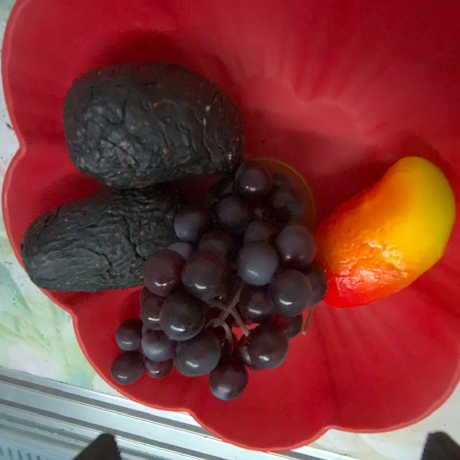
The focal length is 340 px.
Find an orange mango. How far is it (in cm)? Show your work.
Position in the image: (381, 239)
Edge pixels: (353, 197), (416, 278)
Apparent size = sqrt((416 - 353)^2 + (278 - 197)^2) = 103 px
Physical size ≈ 4.6 cm
Distance = focal length * physical size / apparent size = 340 * 4.6 / 103 = 15.2 cm
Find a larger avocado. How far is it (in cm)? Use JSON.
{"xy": [149, 119], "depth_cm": 13.8}
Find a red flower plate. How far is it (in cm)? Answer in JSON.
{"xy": [360, 39], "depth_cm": 14.5}
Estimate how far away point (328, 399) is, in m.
0.203
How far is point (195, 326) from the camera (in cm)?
13.6
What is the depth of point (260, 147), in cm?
18.9
